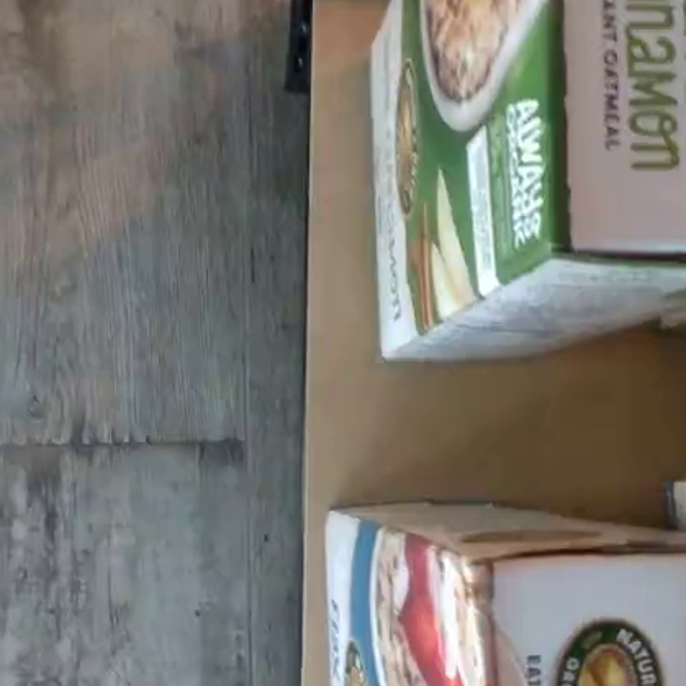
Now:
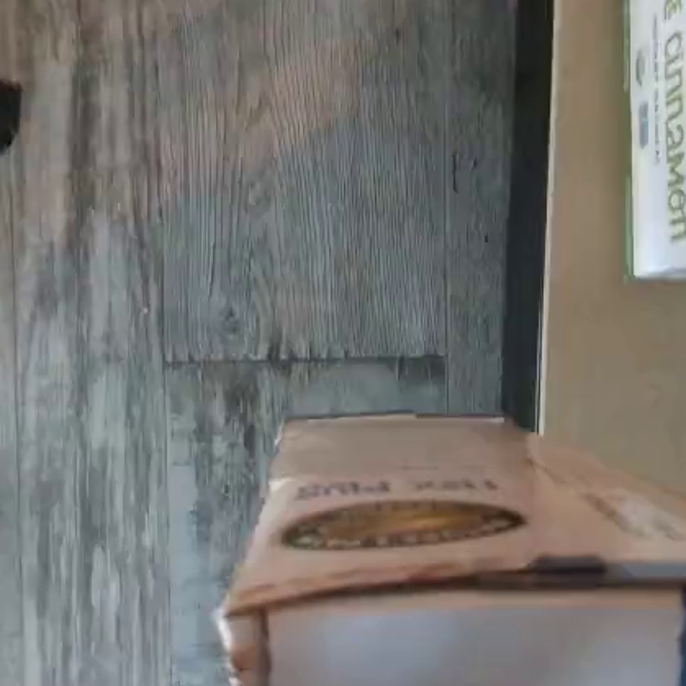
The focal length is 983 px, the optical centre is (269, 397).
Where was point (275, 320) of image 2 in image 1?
[79, 404]
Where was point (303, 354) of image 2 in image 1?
[106, 438]
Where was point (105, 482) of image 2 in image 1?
out of view
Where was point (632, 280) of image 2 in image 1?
[383, 361]
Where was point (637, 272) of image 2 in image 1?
[384, 353]
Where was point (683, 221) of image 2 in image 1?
[398, 302]
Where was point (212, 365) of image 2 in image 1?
[14, 450]
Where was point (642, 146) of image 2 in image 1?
[380, 233]
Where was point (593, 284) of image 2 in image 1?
[349, 365]
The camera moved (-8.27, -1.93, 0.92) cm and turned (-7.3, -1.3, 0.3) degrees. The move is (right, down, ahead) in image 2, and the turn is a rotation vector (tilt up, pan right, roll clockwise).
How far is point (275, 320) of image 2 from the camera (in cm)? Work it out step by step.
Match in image 1: (79, 404)
Lens distortion: small
Without the rotation = (79, 404) rotated by (7.3, 1.3, -0.3) degrees = (101, 279)
Disparity in x = 101 - 275 = -174 px
Pixels from centre = 101 - 269 = -168 px
Depth = (focal length × move right - pixels from centre × move ahead) / disparity = (983 × (-8.27) - (-168) × 0.92) / (-174) = (-8129.41 - (-154.56)) / (-174) = -7974.85 / (-174) = 45.8 cm
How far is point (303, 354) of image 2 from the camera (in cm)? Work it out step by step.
Match in image 1: (106, 438)
Lens distortion: small
Without the rotation = (106, 438) rotated by (7.3, 1.3, -0.3) degrees = (128, 313)
Disparity in x = 128 - 303 = -175 px
Pixels from centre = 128 - 269 = -141 px
Depth = (focal length × move right - pixels from centre × move ahead) / disparity = (983 × (-8.27) - (-141) × 0.92) / (-175) = (-8129.41 - (-129.72)) / (-175) = -7999.69 / (-175) = 45.7 cm
